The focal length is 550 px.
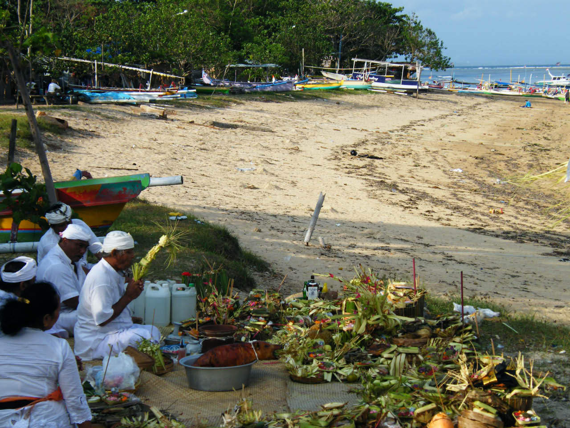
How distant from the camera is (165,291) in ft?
18.2

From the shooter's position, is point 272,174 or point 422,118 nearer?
point 272,174

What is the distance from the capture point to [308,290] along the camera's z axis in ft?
19.7

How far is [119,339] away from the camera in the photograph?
14.8ft

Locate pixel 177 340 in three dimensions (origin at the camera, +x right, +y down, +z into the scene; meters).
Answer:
(-0.98, 1.16, 5.04)

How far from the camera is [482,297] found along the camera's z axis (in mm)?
7969

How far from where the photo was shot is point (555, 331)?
229 inches

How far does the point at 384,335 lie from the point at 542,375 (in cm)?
133

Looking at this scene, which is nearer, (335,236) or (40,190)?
(40,190)

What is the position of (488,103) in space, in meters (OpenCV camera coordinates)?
(17.04, -9.26, 45.94)

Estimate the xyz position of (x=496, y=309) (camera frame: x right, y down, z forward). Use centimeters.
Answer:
(260, 117, 675)

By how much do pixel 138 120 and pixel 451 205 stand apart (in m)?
10.6

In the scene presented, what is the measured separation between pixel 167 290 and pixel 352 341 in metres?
1.94

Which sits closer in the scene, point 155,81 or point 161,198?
point 161,198

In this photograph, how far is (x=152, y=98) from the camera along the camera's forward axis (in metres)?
22.5

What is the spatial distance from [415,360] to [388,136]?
62.4 feet

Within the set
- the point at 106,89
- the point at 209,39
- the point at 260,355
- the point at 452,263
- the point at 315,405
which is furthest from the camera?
the point at 209,39

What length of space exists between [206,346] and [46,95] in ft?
60.5

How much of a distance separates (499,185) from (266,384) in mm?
13485

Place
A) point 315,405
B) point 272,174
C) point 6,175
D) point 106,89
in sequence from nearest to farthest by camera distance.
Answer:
point 315,405
point 6,175
point 272,174
point 106,89

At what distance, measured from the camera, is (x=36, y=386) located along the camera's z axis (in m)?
2.79

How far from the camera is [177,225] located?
8773 mm

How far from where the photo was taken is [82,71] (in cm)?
2527
